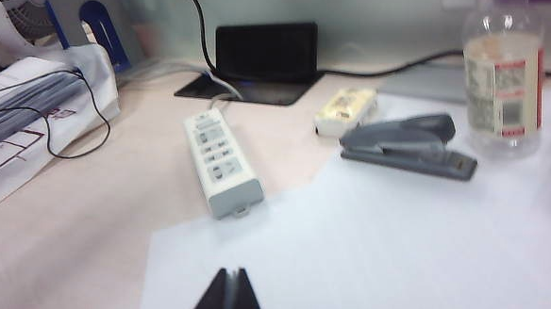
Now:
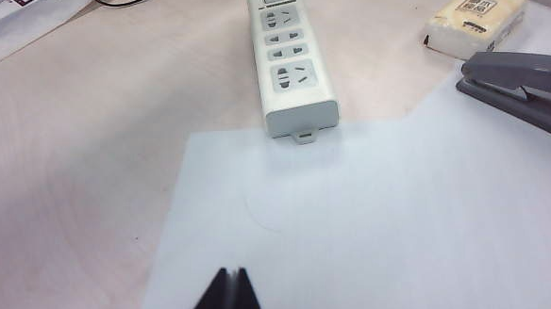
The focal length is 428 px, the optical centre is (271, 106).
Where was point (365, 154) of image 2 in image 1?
[286, 213]
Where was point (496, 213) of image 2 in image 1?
[375, 226]
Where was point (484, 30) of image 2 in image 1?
[350, 115]
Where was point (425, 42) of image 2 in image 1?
[316, 133]
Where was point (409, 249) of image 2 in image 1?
[323, 263]
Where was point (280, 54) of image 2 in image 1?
[213, 158]
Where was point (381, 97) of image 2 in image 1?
[292, 174]
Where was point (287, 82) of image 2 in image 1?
[220, 174]
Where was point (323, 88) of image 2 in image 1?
[247, 172]
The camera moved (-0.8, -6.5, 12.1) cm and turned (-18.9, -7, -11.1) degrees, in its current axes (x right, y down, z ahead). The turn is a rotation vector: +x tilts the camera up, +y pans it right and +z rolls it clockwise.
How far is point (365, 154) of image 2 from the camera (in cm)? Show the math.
Match in image 1: (286, 213)
Lens distortion: small
Without the rotation = (286, 213) rotated by (18.9, 7, 11.1) degrees = (331, 77)
Shift in y = 77 - 154 = -77 px
Pixels from centre = 77 - 106 = -29 px
Depth = (focal length * move down - pixels from centre * move ahead) / shift = (428 * (-6.5) - (-29) * 12.1) / (-77) = (-2782 - (-350.9)) / (-77) = -2431.1 / (-77) = 31.6 cm
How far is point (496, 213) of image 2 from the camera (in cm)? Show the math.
Match in image 1: (375, 226)
Lens distortion: small
Without the rotation = (375, 226) rotated by (18.9, 7, 11.1) degrees = (415, 107)
Shift in y = 107 - 213 = -106 px
Pixels from centre = 107 - 106 = 1 px
Depth = (focal length * move down - pixels from centre * move ahead) / shift = (428 * (-6.5) - 1 * 12.1) / (-106) = (-2782 - 12.1) / (-106) = -2794.1 / (-106) = 26.4 cm
